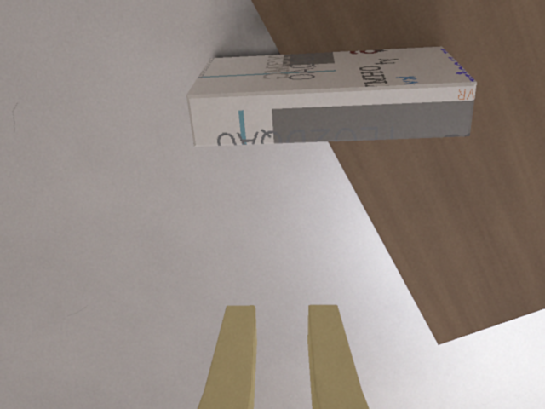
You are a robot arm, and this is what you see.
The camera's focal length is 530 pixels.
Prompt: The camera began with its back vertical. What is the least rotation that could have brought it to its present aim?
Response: roughly 61 deg

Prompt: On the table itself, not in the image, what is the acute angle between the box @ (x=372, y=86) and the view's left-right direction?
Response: roughly 4 deg

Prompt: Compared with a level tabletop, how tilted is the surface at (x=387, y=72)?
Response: roughly 90 deg

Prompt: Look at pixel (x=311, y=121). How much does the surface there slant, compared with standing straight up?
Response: roughly 90 deg

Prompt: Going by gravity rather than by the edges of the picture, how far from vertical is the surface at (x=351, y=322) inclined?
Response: roughly 90 deg

